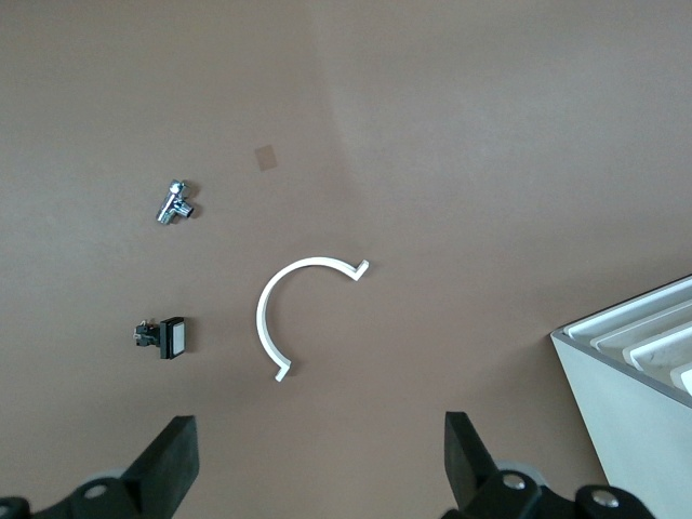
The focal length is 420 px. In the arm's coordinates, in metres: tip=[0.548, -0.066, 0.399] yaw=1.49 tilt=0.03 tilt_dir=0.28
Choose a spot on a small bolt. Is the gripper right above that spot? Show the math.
Small bolt: at (603, 497)
Spot straight below the gripper: (338, 275)
Gap right in the image: about 0.068 m
Gap up in the image: about 0.016 m, after correcting for the viewing angle (in raw pixels, the point is below the landing spot)
Image right, in the arm's axes = (cos(yaw), sin(yaw)) = (cos(1.49), sin(1.49)) = (0.081, 0.997)
Image up, in the arm's axes = (-sin(yaw), cos(yaw)) = (-0.997, 0.081)
Move = gap right * image right + gap up * image up = 0.068 * (0.081, 0.997) + 0.016 * (-0.997, 0.081) = (-0.010, 0.069) m
Target = tip + move = (0.548, -0.066) + (-0.010, 0.069) = (0.538, 0.003) m
Length of the move = sqrt((-0.010)^2 + 0.069^2) = 0.070 m
Lined up (within 0.02 m)? 0.070 >= 0.02, so no
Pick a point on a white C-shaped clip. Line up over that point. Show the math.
White C-shaped clip: at (354, 273)
Spot straight below the gripper: (338, 275)
Gap right in the image: about 0.021 m
Gap up in the image: about 0.005 m
Image right, in the arm's axes = (cos(yaw), sin(yaw)) = (cos(1.49), sin(1.49)) = (0.081, 0.997)
Image up, in the arm's axes = (-sin(yaw), cos(yaw)) = (-0.997, 0.081)
Move = gap right * image right + gap up * image up = 0.021 * (0.081, 0.997) + 0.005 * (-0.997, 0.081) = (-0.003, 0.021) m
Target = tip + move = (0.548, -0.066) + (-0.003, 0.021) = (0.545, -0.045) m
Length of the move = sqrt((-0.003)^2 + 0.021^2) = 0.021 m
Lined up before the move (within 0.02 m)? 0.021 >= 0.02, so no
